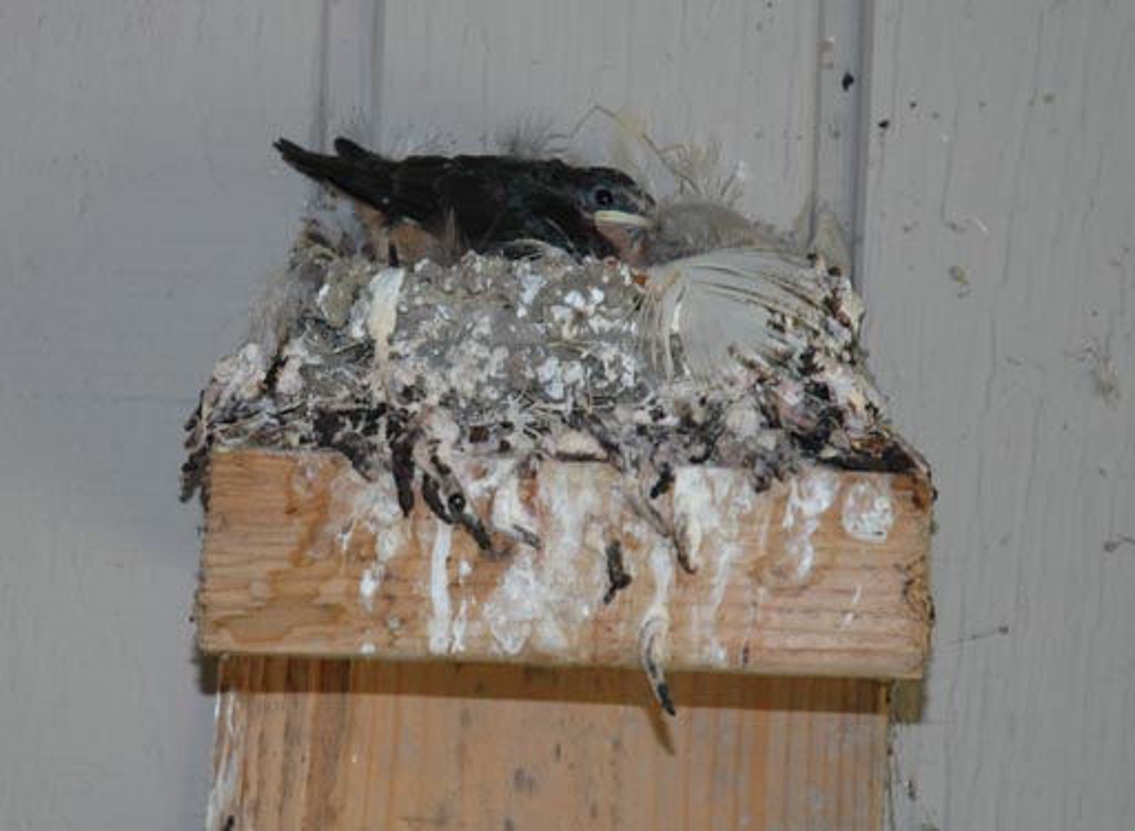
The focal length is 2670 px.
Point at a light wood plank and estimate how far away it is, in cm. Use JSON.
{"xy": [550, 597], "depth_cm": 70.9}
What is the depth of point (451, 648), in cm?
70.9
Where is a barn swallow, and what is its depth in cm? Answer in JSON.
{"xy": [484, 200], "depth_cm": 91.1}
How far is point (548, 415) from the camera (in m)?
0.741
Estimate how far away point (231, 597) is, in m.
0.703
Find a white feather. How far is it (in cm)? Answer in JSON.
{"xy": [741, 311], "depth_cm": 78.2}
